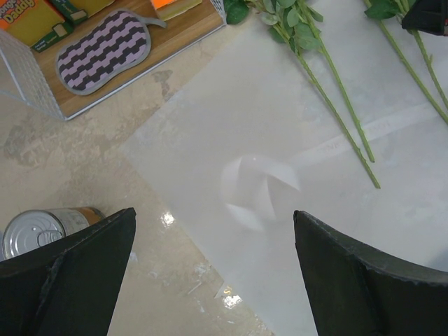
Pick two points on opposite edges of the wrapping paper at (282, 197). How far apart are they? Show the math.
Real size: about 39.7 cm
Edges: (207, 257), (418, 90)
Size in the image = sqrt((418 - 207)^2 + (257 - 90)^2) = 269 px
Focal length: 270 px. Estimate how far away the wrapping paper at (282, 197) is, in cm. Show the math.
Depth = focal length * real size / size in the image = 270 * 39.7 / 269 = 39.8 cm
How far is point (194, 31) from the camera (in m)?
0.421
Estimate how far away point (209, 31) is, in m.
0.425
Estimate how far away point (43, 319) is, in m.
0.074
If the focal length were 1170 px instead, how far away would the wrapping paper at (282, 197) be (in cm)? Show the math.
Depth = focal length * real size / size in the image = 1170 * 39.7 / 269 = 172.7 cm
